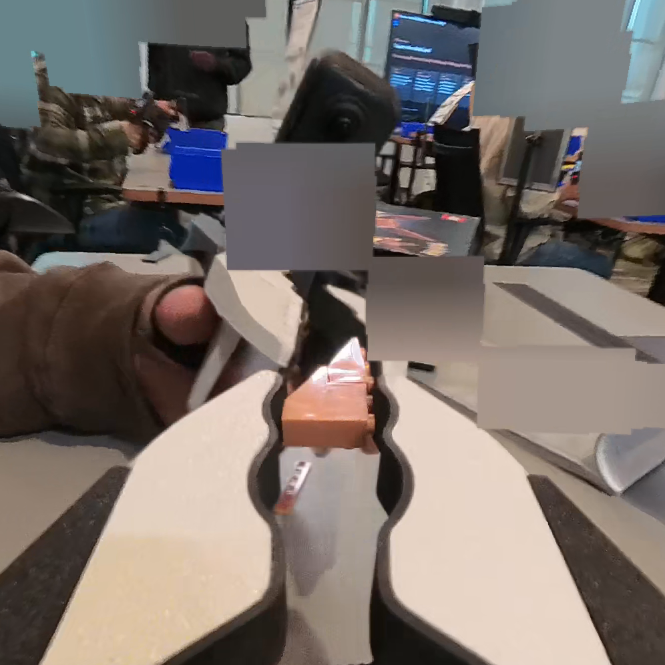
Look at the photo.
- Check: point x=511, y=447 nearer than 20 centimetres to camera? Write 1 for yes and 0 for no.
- 0
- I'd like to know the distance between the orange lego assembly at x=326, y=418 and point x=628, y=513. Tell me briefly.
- Just about 26.6 centimetres.
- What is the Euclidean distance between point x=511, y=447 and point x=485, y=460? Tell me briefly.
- Looks like 28.1 centimetres.
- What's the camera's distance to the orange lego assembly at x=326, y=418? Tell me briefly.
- About 11.8 centimetres from the camera.
